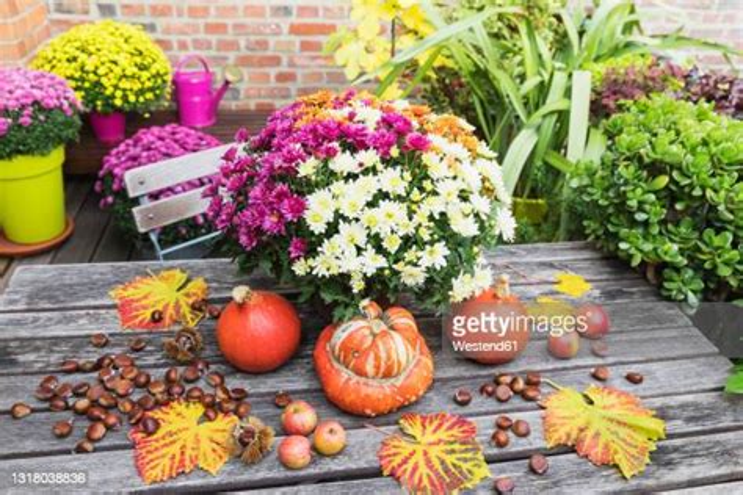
Question: I want to know how far the yellow flowering plant at <110, 66> is from the orange pumpkin at <373, 362>. Report lengths in m.
Answer: It comes to 1.57 m.

Question: Guess how far the pink watering can is from the lens. Report lengths in m.
Answer: 2.84 m from the camera.

Question: What is the direct line distance between the autumn leaf at <604, 426> and the chrysanthemum bouquet at <364, 202>, in m?
Answer: About 0.41 m, straight-line.

Question: The yellow flowering plant at <110, 66> and the dried seed pod at <253, 439>: which is further from the camera?
Answer: Looks like the yellow flowering plant.

Question: If I'm looking through this camera, how far away is the chrysanthemum bouquet at <364, 202>, in m?
Answer: That's 1.33 m.

